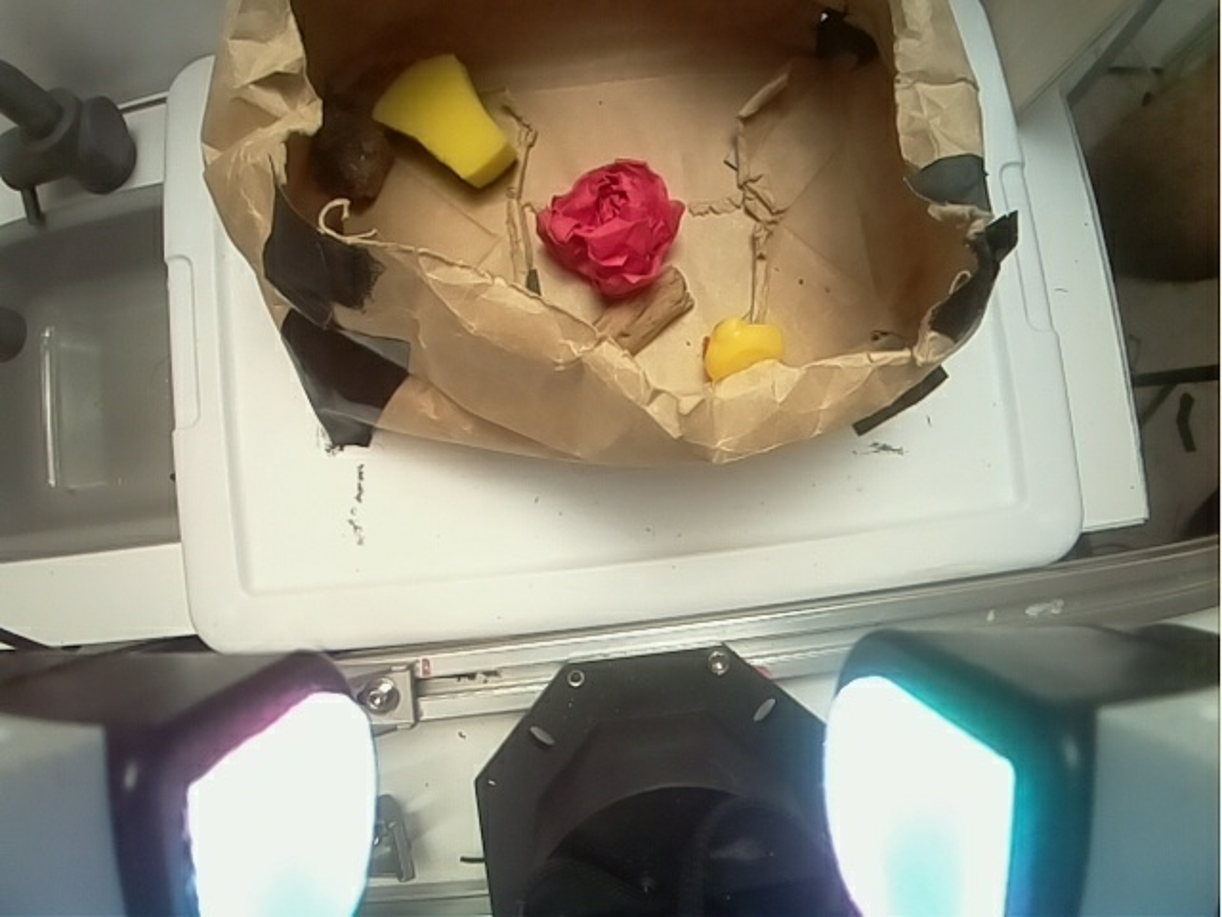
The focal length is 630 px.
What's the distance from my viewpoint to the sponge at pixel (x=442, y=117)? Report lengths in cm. 26 cm
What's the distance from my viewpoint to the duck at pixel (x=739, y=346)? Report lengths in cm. 26 cm
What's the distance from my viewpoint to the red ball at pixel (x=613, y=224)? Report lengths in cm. 25 cm
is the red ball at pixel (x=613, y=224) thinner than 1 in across no
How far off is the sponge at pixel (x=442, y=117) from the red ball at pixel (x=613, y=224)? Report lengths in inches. 4 in
